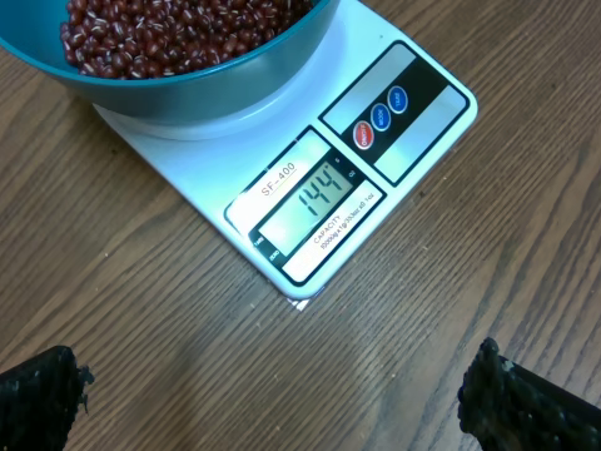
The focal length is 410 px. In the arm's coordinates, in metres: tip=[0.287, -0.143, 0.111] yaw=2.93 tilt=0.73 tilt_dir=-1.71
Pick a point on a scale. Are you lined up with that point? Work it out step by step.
Scale: at (296, 171)
Going straight down, the gripper lands at: (292, 353)
Gap right in the picture: about 0.003 m
Gap up in the picture: about 0.093 m
Picture right, in the arm's axes = (cos(yaw), sin(yaw)) = (cos(2.93), sin(2.93)) = (-0.978, 0.210)
Picture up, in the arm's axes = (-sin(yaw), cos(yaw)) = (-0.210, -0.978)
Move = gap right * picture right + gap up * picture up = 0.003 * (-0.978, 0.210) + 0.093 * (-0.210, -0.978) = (-0.022, -0.090) m
Target = tip + move = (0.287, -0.143) + (-0.022, -0.090) = (0.265, -0.233) m
Distance to move = sqrt((-0.022)^2 + (-0.090)^2) = 0.093 m
Lined up (within 0.02 m)? 0.093 >= 0.02, so no
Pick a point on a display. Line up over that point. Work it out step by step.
Display: at (309, 202)
Going straight down, the gripper lands at: (292, 353)
Gap right in the picture: about 0.009 m
Gap up in the picture: about 0.076 m
Picture right, in the arm's axes = (cos(yaw), sin(yaw)) = (cos(2.93), sin(2.93)) = (-0.978, 0.210)
Picture up, in the arm's axes = (-sin(yaw), cos(yaw)) = (-0.210, -0.978)
Move = gap right * picture right + gap up * picture up = 0.009 * (-0.978, 0.210) + 0.076 * (-0.210, -0.978) = (-0.025, -0.072) m
Target = tip + move = (0.287, -0.143) + (-0.025, -0.072) = (0.262, -0.215) m
Distance to move = sqrt((-0.025)^2 + (-0.072)^2) = 0.076 m
Lined up already (within 0.02 m)? 0.076 >= 0.02, so no
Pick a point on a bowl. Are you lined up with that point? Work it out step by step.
Bowl: at (198, 95)
Going straight down, the gripper lands at: (292, 353)
Gap right in the picture: about -0.033 m
Gap up in the picture: about 0.095 m
Picture right, in the arm's axes = (cos(yaw), sin(yaw)) = (cos(2.93), sin(2.93)) = (-0.978, 0.210)
Picture up, in the arm's axes = (-sin(yaw), cos(yaw)) = (-0.210, -0.978)
Move = gap right * picture right + gap up * picture up = -0.033 * (-0.978, 0.210) + 0.095 * (-0.210, -0.978) = (0.012, -0.100) m
Target = tip + move = (0.287, -0.143) + (0.012, -0.100) = (0.299, -0.243) m
Distance to move = sqrt(0.012^2 + (-0.100)^2) = 0.101 m
Lined up (within 0.02 m)? 0.101 >= 0.02, so no
